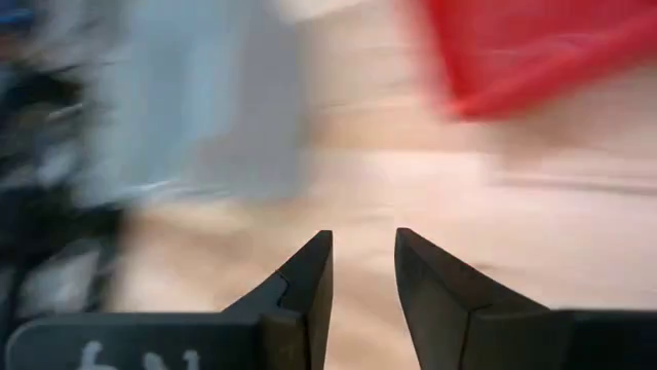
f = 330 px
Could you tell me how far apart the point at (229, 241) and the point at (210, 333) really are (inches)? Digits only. 13.4
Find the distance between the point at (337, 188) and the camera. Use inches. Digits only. 11.3
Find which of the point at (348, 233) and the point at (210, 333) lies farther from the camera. point at (348, 233)
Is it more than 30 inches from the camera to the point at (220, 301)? no
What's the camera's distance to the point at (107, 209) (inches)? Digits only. 20.2
